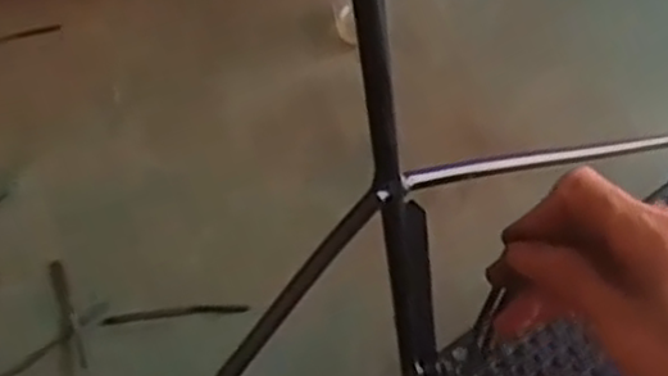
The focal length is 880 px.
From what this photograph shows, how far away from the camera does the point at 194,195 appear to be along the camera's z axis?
0.679 meters

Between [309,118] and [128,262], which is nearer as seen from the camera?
[128,262]

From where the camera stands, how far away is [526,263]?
376 mm

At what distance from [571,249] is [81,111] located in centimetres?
49.2

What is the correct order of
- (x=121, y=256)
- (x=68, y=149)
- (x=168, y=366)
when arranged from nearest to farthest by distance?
1. (x=168, y=366)
2. (x=121, y=256)
3. (x=68, y=149)

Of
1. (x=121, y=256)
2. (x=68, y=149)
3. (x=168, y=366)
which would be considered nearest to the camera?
(x=168, y=366)

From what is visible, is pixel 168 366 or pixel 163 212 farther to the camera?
pixel 163 212

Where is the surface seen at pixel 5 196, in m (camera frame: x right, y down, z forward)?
(-0.246, 0.007, 0.693)

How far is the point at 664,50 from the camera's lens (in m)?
0.690

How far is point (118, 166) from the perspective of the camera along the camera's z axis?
70.3 cm

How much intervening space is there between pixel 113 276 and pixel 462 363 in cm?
28.7

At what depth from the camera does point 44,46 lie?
0.788 metres

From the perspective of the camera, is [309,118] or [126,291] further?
[309,118]

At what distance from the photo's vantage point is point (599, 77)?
26.86 inches

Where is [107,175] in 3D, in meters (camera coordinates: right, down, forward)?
(-0.173, -0.010, 0.698)

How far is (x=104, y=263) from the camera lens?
64.7 centimetres

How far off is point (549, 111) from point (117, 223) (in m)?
0.338

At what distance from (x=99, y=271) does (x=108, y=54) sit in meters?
0.219

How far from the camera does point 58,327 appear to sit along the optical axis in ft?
2.012

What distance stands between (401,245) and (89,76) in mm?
466

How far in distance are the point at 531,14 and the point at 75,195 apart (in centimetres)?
39.1

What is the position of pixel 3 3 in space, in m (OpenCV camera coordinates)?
(-0.298, -0.167, 0.835)

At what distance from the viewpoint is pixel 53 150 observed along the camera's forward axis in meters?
0.715
